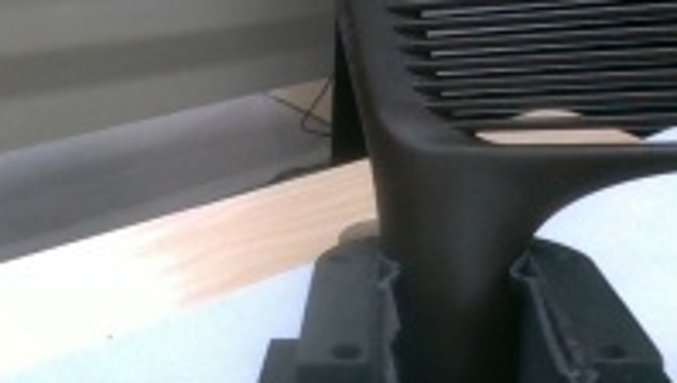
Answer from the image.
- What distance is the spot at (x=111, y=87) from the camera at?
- 145.8 centimeters
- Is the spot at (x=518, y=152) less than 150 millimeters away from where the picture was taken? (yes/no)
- yes
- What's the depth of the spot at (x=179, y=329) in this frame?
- 26.9 centimeters
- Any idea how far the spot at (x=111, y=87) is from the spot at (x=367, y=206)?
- 116.3 centimeters
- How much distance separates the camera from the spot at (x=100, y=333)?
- 29.8 centimeters
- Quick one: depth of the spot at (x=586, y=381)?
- 6.6 centimeters
